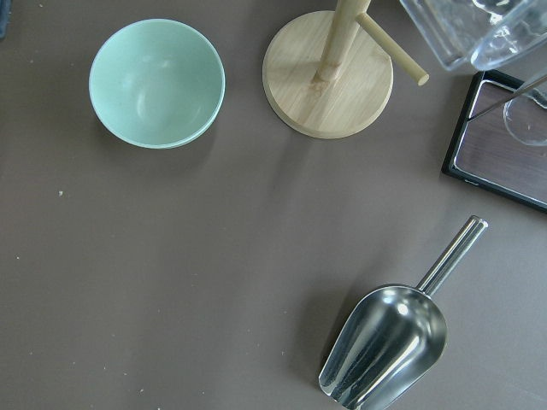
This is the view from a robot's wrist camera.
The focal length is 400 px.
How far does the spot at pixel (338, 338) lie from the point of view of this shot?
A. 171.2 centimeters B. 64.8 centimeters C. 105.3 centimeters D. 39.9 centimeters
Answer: D
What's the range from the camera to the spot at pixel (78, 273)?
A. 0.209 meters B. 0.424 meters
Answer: B
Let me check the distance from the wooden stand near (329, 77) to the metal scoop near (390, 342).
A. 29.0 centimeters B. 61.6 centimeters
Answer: A
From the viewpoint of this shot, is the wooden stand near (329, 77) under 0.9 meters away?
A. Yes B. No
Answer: A
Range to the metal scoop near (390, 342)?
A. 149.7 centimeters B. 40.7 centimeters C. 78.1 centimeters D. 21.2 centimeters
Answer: B
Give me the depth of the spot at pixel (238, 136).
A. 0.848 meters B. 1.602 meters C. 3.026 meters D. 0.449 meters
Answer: D
